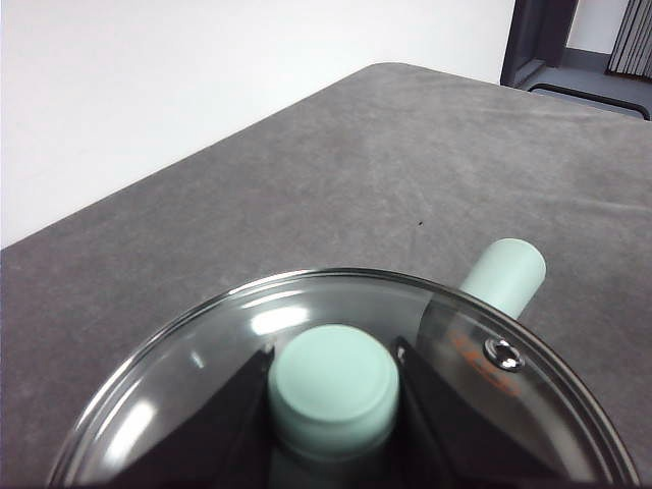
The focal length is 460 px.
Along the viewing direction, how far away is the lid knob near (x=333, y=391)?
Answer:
around 102 millimeters
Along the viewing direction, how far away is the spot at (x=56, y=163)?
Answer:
around 435 millimeters
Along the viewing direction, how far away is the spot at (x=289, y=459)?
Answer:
around 99 millimeters
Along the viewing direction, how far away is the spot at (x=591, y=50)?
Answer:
around 2804 millimeters
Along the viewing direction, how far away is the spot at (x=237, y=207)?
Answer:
around 468 millimeters
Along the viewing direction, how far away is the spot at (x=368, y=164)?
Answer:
around 530 millimeters
